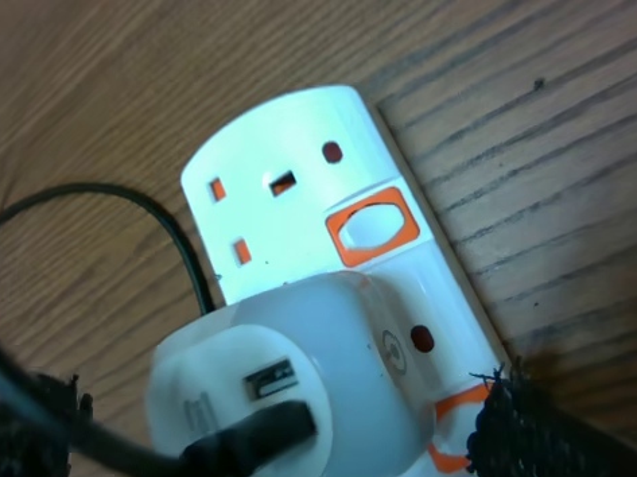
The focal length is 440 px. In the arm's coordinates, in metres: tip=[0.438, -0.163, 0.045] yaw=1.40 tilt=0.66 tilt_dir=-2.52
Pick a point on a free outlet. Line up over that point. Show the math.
Free outlet: pixel (261, 202)
Spot straight below the gripper: (282, 401)
Gap right in the image ≈ -0.023 m
Gap up in the image ≈ 0.047 m
Image right, in the arm's axes = (cos(yaw), sin(yaw)) = (cos(1.40), sin(1.40)) = (0.170, 0.985)
Image up, in the arm's axes = (-sin(yaw), cos(yaw)) = (-0.985, 0.170)
Move = gap right × image right + gap up × image up = -0.023 × (0.170, 0.985) + 0.047 × (-0.985, 0.170) = (-0.050, -0.015) m
Target = tip + move = (0.438, -0.163) + (-0.050, -0.015) = (0.388, -0.178) m
Distance to move = √((-0.050)² + (-0.015)²) = 0.052 m
Lined up already (within 0.02 m)? 0.052 ≥ 0.02, so no
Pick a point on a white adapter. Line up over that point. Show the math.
White adapter: pixel (261, 356)
Spot straight below the gripper: (282, 401)
Gap right in the image ≈ -0.002 m
Gap up in the image ≈ 0.011 m
Image right, in the arm's axes = (cos(yaw), sin(yaw)) = (cos(1.40), sin(1.40)) = (0.170, 0.985)
Image up, in the arm's axes = (-sin(yaw), cos(yaw)) = (-0.985, 0.170)
Move = gap right × image right + gap up × image up = -0.002 × (0.170, 0.985) + 0.011 × (-0.985, 0.170) = (-0.011, 0.000) m
Target = tip + move = (0.438, -0.163) + (-0.011, 0.000) = (0.427, -0.163) m
Distance to move = √((-0.011)² + 0.000²) = 0.011 m
Lined up already (within 0.02 m)? 0.011 < 0.02, so yes
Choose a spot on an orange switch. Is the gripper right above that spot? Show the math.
Orange switch: pixel (455, 418)
Spot straight below the gripper: (282, 401)
Gap right in the image ≈ 0.032 m
Gap up in the image ≈ -0.007 m
Image right, in the arm's axes = (cos(yaw), sin(yaw)) = (cos(1.40), sin(1.40)) = (0.170, 0.985)
Image up, in the arm's axes = (-sin(yaw), cos(yaw)) = (-0.985, 0.170)
Move = gap right × image right + gap up × image up = 0.032 × (0.170, 0.985) + (-0.007) × (-0.985, 0.170) = (0.012, 0.030) m
Target = tip + move = (0.438, -0.163) + (0.012, 0.030) = (0.450, -0.133) m
Distance to move = √(0.012² + 0.030²) = 0.032 m
Lined up (within 0.02 m)? 0.032 ≥ 0.02, so no
